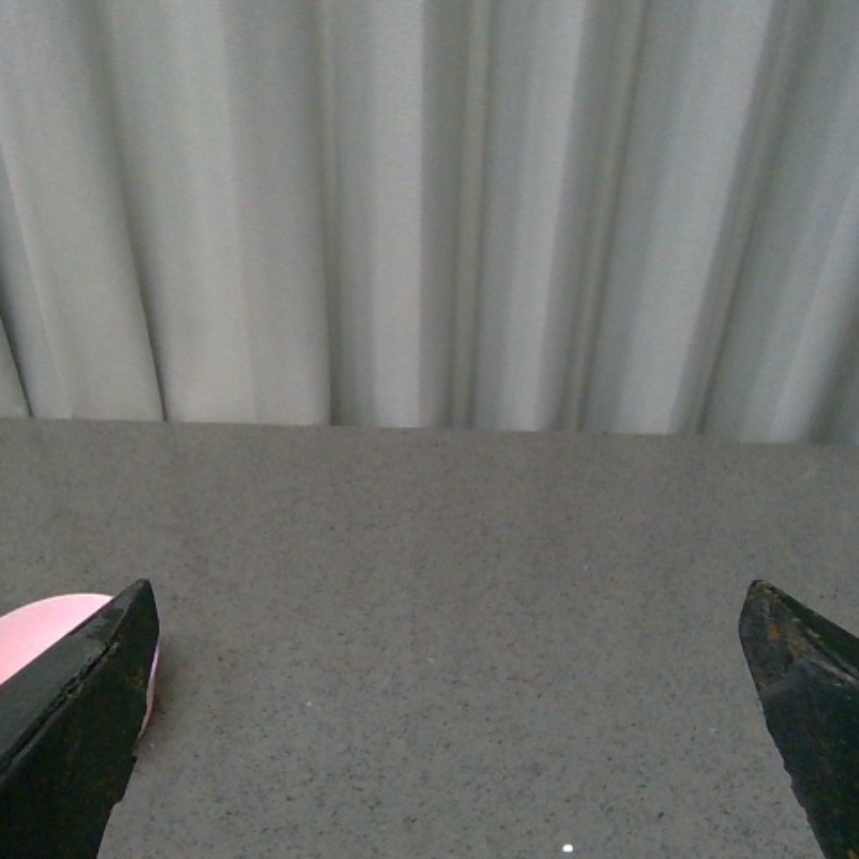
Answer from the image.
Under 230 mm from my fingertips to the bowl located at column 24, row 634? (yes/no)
no
